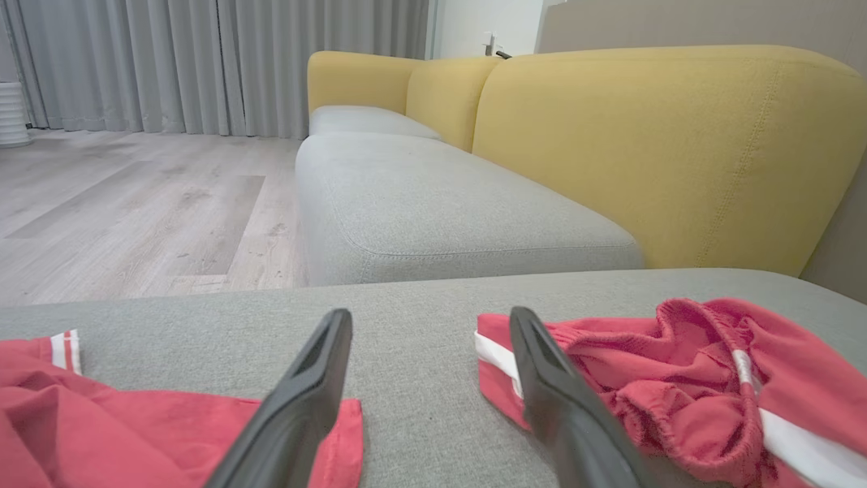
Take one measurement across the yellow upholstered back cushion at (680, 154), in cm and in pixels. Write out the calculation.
Physical size ≈ 109.3 cm
Edge pixels: (474, 143), (857, 164)
Apparent size = sqrt((857 - 474)^2 + (164 - 143)^2) = 384 px
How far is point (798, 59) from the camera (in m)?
0.571
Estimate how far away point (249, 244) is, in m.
1.324
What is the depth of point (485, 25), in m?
2.110
